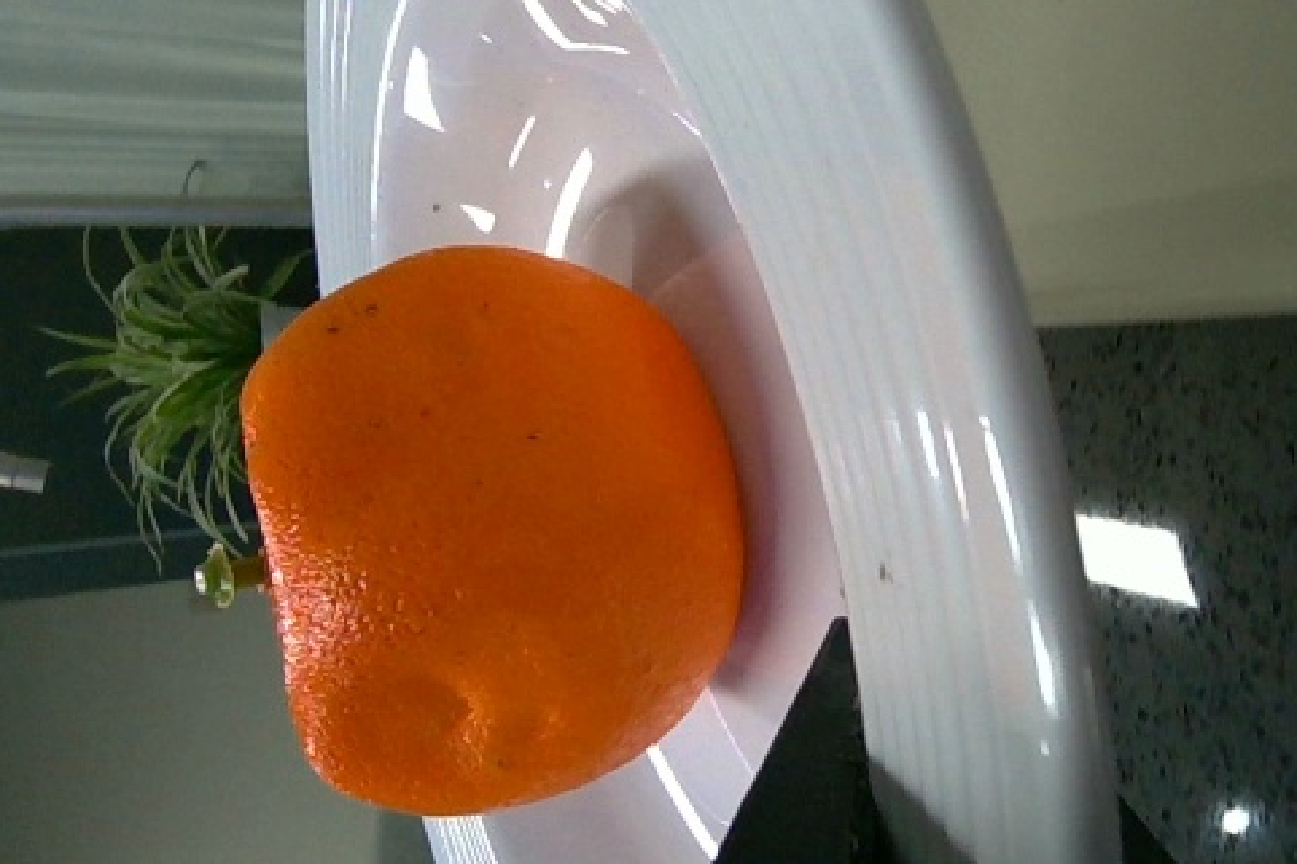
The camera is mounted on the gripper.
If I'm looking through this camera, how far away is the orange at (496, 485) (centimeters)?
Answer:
It's roughly 12.1 cm from the lens.
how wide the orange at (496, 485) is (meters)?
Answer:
0.056 m
